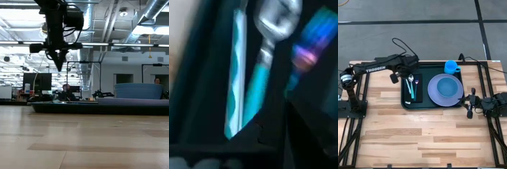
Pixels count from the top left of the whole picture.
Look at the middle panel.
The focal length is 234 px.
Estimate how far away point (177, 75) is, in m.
0.22
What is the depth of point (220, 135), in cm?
24.0
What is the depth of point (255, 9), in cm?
22.5
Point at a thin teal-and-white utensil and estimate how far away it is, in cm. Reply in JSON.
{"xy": [237, 74], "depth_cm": 23.1}
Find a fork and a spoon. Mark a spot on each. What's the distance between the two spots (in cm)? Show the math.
Fork: pixel (315, 37), depth ≈ 24.2 cm
Spoon: pixel (279, 4), depth ≈ 22.3 cm
Offset across the image ≈ 4.9 cm
Depth offset = 24.2 - 22.3 = 1.9 cm
Distance = √(offset across the image² + depth offset²) = √(4.9² + 1.9²) = 5.3 cm
